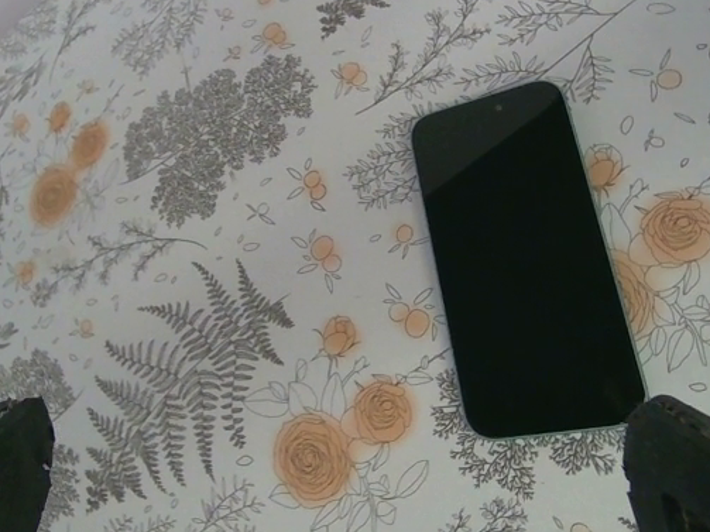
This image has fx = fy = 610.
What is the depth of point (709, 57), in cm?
25.3
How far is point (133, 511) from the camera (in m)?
0.315
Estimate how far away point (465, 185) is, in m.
0.274
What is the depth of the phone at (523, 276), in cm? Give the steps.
Physical span ≈ 14.4 cm
Edge pixels: (479, 99), (562, 431)
Span in the image = √((562 − 479)² + (431 − 99)²) = 342 px
Depth = focal length × physical span / span in the image = 610 × 14.4 / 342 = 25.7 cm
